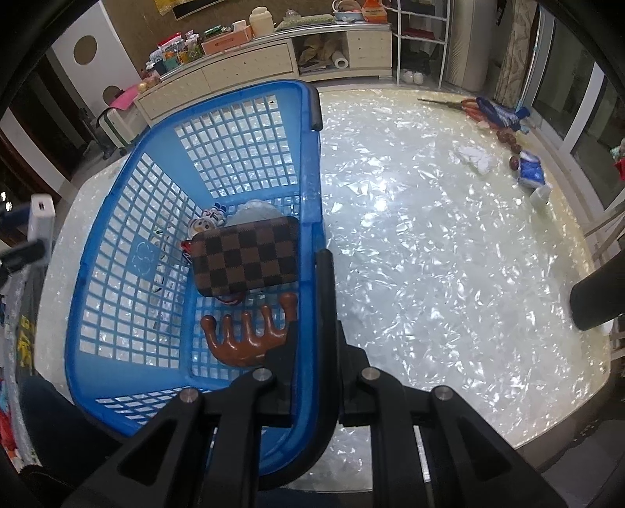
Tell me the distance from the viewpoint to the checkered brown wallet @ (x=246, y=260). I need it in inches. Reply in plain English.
From where the picture was taken, the checkered brown wallet @ (x=246, y=260) is about 7.9in away.

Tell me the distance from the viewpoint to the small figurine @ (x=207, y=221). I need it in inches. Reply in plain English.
From where the picture was taken, the small figurine @ (x=207, y=221) is about 9.4in away.

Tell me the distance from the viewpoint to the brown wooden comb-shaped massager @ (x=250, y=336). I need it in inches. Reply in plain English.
From where the picture was taken, the brown wooden comb-shaped massager @ (x=250, y=336) is about 8.1in away.

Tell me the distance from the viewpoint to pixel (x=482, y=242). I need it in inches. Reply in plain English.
From where the picture was taken, pixel (x=482, y=242) is about 8.9in away.

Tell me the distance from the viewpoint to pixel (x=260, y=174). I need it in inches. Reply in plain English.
From where the picture was taken, pixel (x=260, y=174) is about 10.2in away.

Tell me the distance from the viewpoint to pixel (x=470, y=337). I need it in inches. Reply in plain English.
From where the picture was taken, pixel (x=470, y=337) is about 7.5in away.

